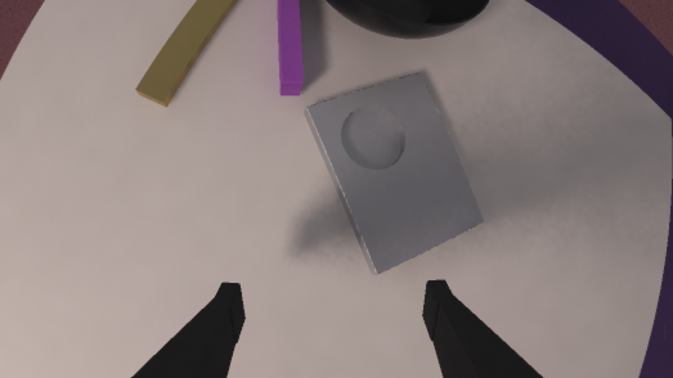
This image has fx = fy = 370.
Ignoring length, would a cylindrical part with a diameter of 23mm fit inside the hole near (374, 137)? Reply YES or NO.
YES
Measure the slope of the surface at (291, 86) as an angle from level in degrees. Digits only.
89
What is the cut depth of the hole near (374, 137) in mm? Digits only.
6
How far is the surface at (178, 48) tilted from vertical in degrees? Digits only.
90
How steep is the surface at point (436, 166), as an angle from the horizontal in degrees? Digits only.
0
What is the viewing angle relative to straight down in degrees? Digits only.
14
